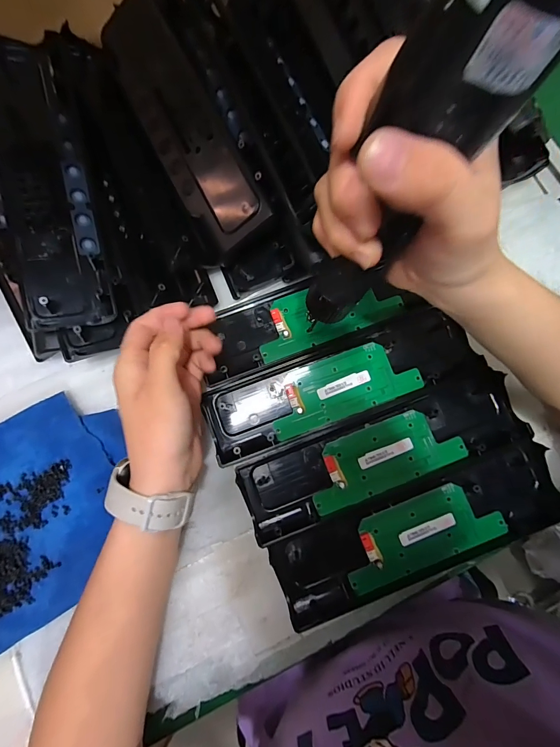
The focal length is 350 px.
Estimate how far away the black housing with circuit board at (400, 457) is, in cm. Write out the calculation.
Endpoints: (248, 509), (508, 399)
Physical size ≈ 24.7 cm
Size in the image = √((508 − 248)² + (509 − 399)²) = 282 px
Distance from the camera = focal length × physical size / size in the image = 350 × 24.7 / 282 = 30.7 cm
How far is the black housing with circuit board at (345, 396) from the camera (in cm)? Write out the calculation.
Endpoints: (211, 434), (464, 335)
Physical size ≈ 24.2 cm
Size in the image = √((464 − 211)² + (434 − 335)²) = 272 px
Distance from the camera = focal length × physical size / size in the image = 350 × 24.2 / 272 = 31.1 cm
